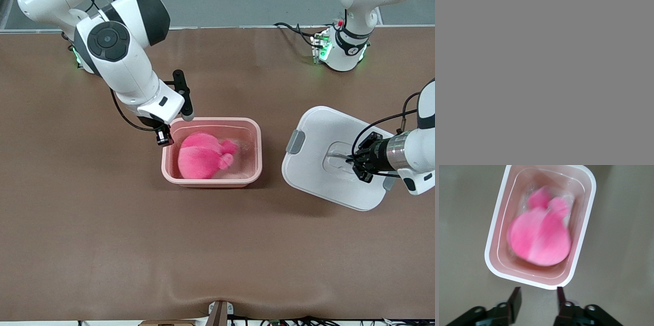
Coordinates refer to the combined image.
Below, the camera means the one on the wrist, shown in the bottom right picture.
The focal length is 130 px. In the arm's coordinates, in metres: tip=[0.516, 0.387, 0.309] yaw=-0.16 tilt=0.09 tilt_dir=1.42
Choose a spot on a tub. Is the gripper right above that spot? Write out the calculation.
Tub: at (492, 265)
Where the gripper would land: (542, 265)
Gap right in the picture ~ -0.125 m
Gap up in the picture ~ 0.008 m
Picture right, in the arm's axes = (cos(yaw), sin(yaw)) = (cos(-0.16), sin(-0.16)) = (0.987, -0.159)
Picture up, in the arm's axes = (-sin(yaw), cos(yaw)) = (0.159, 0.987)
Move = gap right * picture right + gap up * picture up = -0.125 * (0.987, -0.159) + 0.008 * (0.159, 0.987) = (-0.122, 0.028) m
New position = tip + move = (0.516, 0.387) + (-0.122, 0.028) = (0.394, 0.415) m
Distance to move = sqrt((-0.122)**2 + 0.028**2) = 0.125 m
Lined up (within 0.02 m)? 0.125 >= 0.02, so no
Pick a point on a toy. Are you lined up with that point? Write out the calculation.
Toy: at (539, 240)
Where the gripper would land: (542, 265)
Gap right in the picture ~ -0.006 m
Gap up in the picture ~ 0.070 m
Picture right, in the arm's axes = (cos(yaw), sin(yaw)) = (cos(-0.16), sin(-0.16)) = (0.987, -0.159)
Picture up, in the arm's axes = (-sin(yaw), cos(yaw)) = (0.159, 0.987)
Move = gap right * picture right + gap up * picture up = -0.006 * (0.987, -0.159) + 0.070 * (0.159, 0.987) = (0.005, 0.070) m
New position = tip + move = (0.516, 0.387) + (0.005, 0.070) = (0.521, 0.457) m
Distance to move = sqrt(0.005**2 + 0.070**2) = 0.070 m
Lined up (within 0.02 m)? 0.070 >= 0.02, so no
